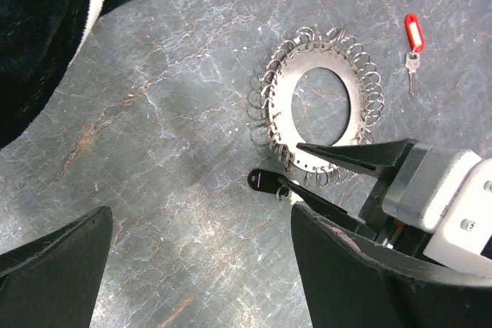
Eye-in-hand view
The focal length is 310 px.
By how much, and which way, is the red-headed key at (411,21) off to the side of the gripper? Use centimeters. Probably 26.5 cm right.
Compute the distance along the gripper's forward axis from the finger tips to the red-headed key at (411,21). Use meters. Approximately 0.307 m.
